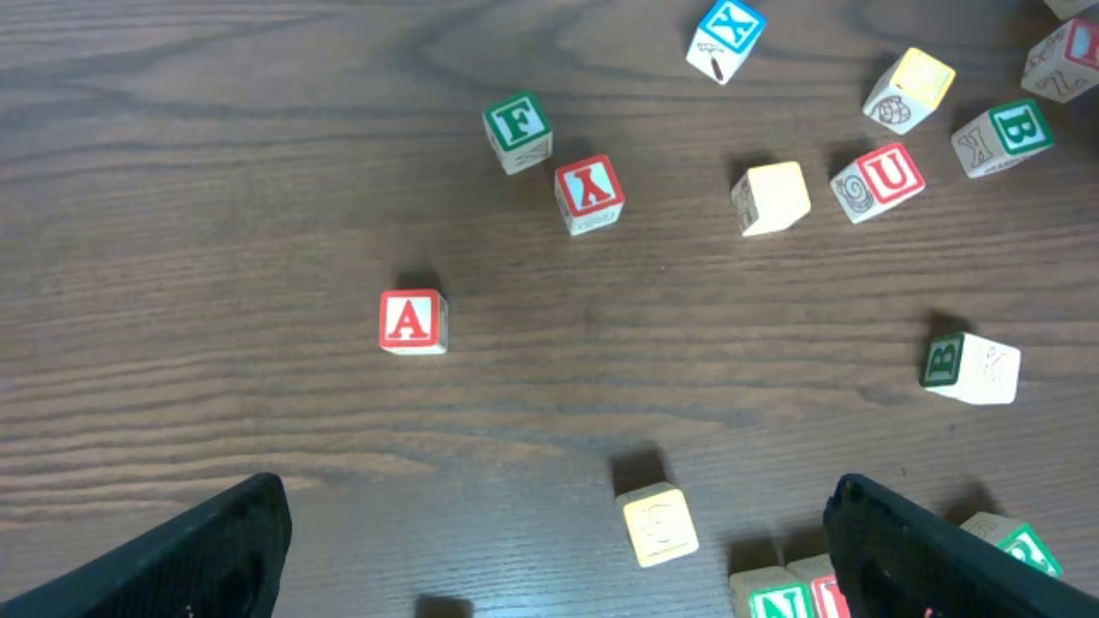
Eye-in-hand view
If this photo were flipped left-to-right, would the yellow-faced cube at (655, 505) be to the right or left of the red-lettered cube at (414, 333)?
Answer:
Left
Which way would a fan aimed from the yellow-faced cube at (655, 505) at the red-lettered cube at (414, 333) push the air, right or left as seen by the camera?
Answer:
Left
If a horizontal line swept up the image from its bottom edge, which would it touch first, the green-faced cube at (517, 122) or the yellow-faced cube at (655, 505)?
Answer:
The yellow-faced cube
